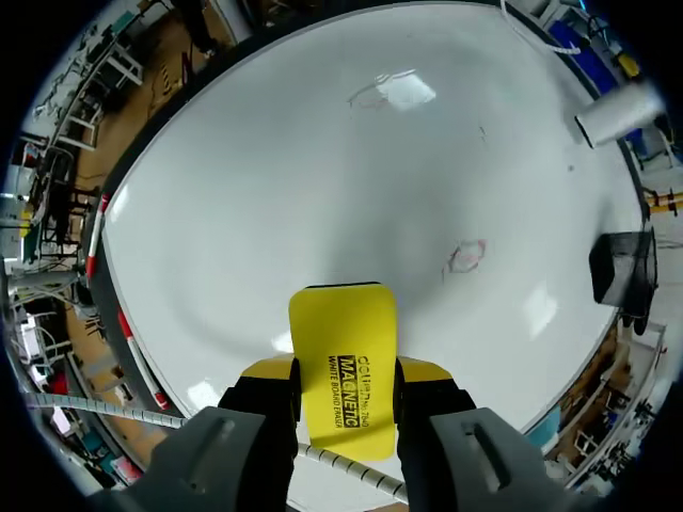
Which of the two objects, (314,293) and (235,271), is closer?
(314,293)

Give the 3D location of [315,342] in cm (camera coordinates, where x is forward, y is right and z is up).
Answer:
(9.3, -1.4, -3.6)

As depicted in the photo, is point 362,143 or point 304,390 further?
point 362,143

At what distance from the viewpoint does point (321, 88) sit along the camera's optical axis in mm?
163

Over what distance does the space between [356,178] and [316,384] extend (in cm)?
14.1

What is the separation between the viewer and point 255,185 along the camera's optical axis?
16.7 cm

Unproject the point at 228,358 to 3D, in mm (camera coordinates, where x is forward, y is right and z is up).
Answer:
(171, -108, -89)

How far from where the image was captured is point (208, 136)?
169 millimetres

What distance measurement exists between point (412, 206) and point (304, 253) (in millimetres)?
89

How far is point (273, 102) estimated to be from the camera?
16.5cm

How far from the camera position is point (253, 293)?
16.9cm

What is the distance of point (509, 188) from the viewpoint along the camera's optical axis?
156 mm

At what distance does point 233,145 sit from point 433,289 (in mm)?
213

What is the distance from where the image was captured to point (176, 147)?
0.17 m

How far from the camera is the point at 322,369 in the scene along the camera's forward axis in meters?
0.09

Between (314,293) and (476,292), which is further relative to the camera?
(476,292)

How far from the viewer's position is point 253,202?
16.8 centimetres

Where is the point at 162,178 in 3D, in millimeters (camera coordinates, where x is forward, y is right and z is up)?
(173, -203, 91)

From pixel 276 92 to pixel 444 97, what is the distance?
16.1cm

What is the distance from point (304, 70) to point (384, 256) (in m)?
0.20

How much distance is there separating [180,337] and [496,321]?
0.989 feet
